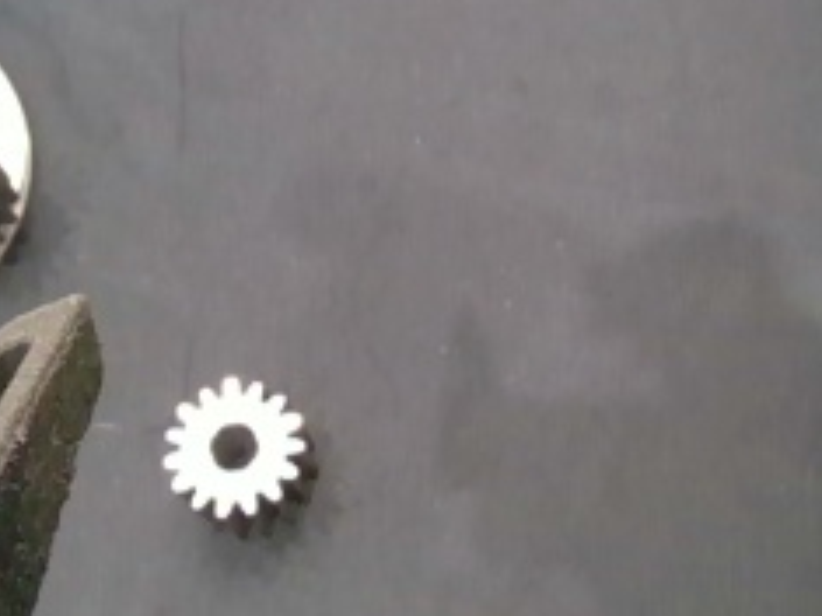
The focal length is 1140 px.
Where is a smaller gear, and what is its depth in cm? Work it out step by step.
Position in the image: (243, 467)
Endpoints: (176, 492), (300, 415)
Size in pixels = sqrt((300 - 176)^2 + (492 - 415)^2) = 146 px
Actual size ≈ 4.3 cm
Depth = focal length * actual size / size in pixels = 1140 * 4.3 / 146 = 33.6 cm
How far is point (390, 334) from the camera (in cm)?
37.1
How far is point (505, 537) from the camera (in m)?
0.35
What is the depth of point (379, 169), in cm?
39.1
